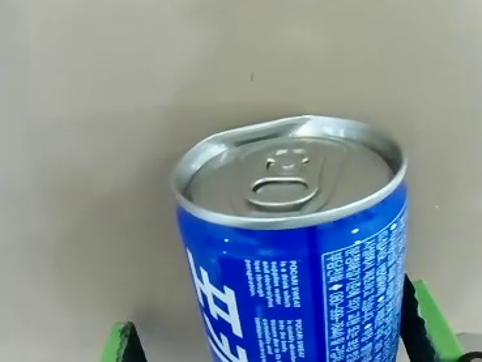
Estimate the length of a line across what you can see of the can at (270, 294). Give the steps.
Real size: about 4.6 cm
Edges: (197, 299), (402, 286)
Size in the image = sqrt((402 - 197)^2 + (299 - 286)^2) = 205 px
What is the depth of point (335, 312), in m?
0.09
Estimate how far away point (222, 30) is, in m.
0.11
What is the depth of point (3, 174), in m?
0.12
